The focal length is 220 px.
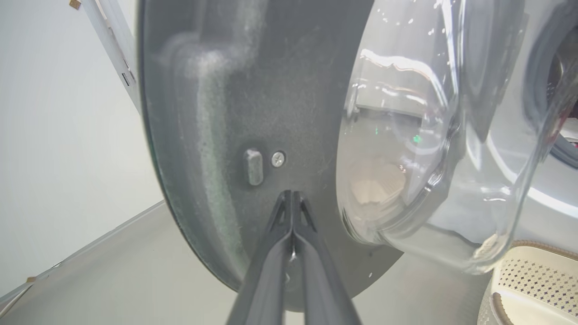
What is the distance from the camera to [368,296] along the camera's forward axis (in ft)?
1.513

